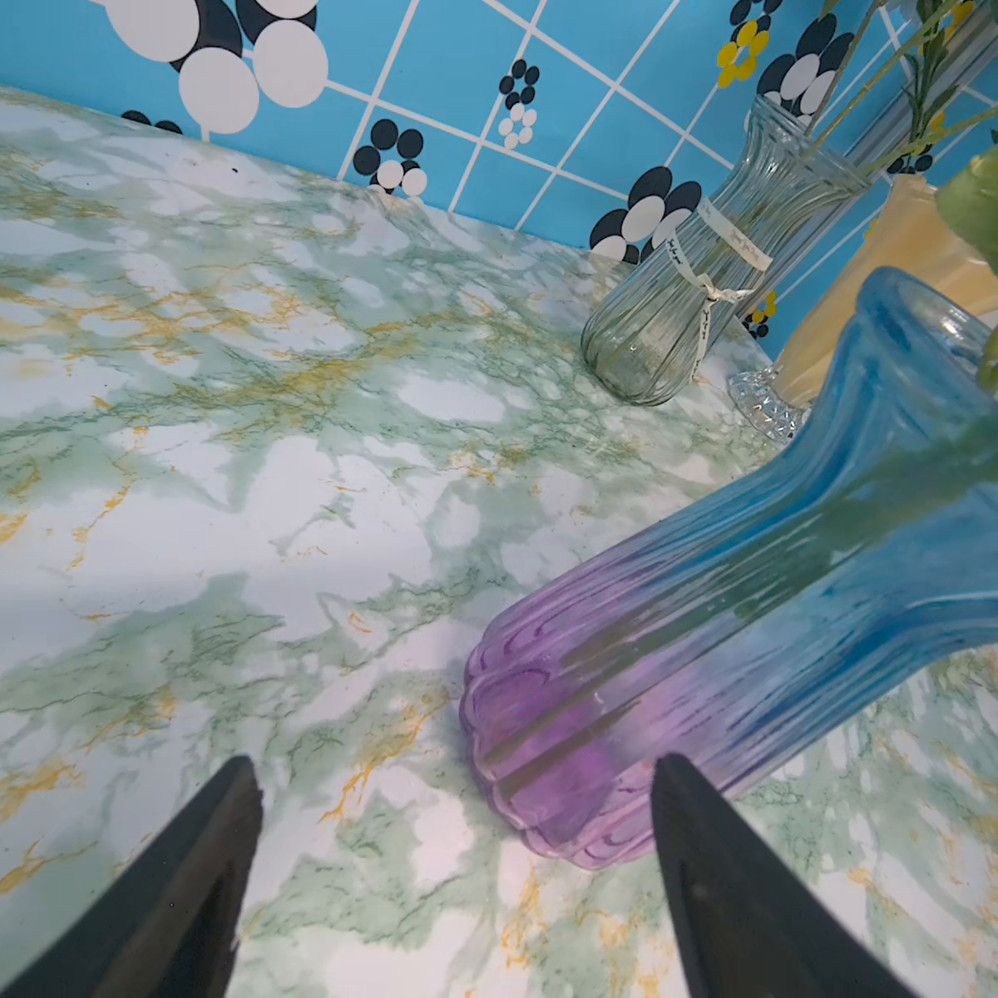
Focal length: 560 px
### Is the vase at pixel (665, 313) beyond where the jaws end up after a 77 cm advance along their pointing direction?
no

### Estimate how far the vase at pixel (665, 313) sits to the left or right of the gripper tips.
right 18 cm

